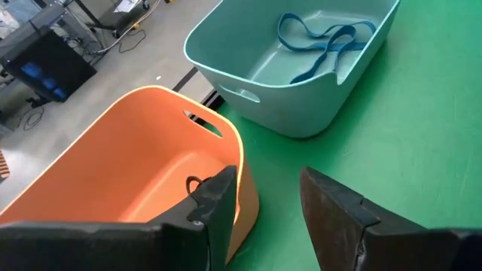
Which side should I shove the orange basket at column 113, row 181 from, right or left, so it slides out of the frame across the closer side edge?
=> right
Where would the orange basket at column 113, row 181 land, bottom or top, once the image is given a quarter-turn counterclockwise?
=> bottom
